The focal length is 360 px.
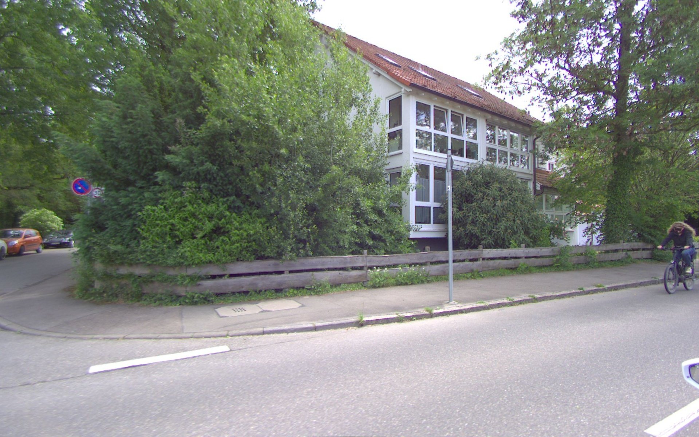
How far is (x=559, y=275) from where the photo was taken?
34.1ft

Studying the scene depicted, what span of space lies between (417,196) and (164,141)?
31.6 feet

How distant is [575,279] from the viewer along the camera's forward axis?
978 cm

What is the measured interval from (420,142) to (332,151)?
5.27 meters

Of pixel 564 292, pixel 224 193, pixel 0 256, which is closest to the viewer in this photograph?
pixel 224 193

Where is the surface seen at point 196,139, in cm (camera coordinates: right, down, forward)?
(-306, -155, 704)

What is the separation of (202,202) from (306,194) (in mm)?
2222

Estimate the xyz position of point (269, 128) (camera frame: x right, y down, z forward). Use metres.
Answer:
(-1.68, -1.81, 7.25)

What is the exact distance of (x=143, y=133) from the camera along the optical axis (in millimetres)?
7235

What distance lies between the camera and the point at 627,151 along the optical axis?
14.7 metres

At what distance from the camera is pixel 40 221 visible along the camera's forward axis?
124ft

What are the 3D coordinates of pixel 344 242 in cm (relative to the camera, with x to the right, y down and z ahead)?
(-18, 52, 905)

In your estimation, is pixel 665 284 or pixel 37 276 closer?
pixel 665 284

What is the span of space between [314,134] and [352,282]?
3.53 m

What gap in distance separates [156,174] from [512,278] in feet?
30.1

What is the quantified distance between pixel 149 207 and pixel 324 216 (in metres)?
3.79

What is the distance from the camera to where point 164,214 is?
711 cm

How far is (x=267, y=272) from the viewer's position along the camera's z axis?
780 cm

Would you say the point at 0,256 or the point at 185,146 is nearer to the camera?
the point at 185,146

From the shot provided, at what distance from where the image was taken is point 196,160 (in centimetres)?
713

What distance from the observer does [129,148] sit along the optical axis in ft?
24.9

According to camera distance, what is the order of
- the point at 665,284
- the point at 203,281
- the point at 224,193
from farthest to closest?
the point at 665,284
the point at 224,193
the point at 203,281

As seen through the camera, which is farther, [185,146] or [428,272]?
[428,272]
